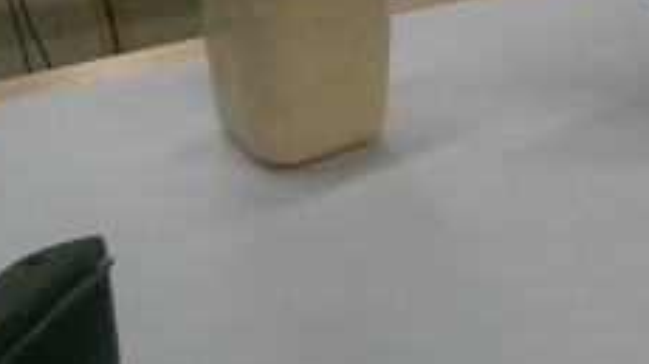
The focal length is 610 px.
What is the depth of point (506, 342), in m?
0.230
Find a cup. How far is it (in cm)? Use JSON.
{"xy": [294, 1], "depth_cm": 27.3}
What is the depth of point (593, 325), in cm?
23.6
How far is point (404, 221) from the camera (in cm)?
29.2
